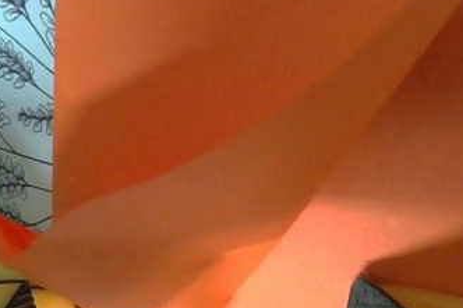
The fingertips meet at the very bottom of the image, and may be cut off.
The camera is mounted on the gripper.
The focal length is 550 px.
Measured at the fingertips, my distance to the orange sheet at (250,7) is 0.05m.
